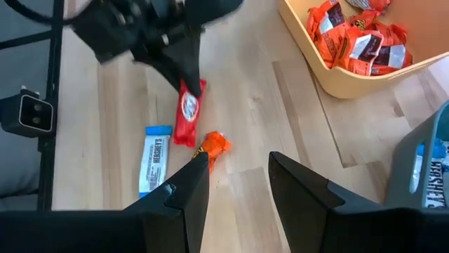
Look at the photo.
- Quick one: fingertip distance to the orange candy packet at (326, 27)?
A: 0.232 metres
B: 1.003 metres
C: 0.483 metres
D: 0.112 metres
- A
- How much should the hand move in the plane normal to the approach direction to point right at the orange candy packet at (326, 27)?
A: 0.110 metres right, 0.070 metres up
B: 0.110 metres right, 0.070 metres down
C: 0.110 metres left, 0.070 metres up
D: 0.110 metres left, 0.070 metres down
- A
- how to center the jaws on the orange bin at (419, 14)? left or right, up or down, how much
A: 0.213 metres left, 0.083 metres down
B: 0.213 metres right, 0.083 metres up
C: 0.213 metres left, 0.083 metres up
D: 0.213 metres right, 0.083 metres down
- B
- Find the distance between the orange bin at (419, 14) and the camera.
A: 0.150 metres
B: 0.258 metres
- B
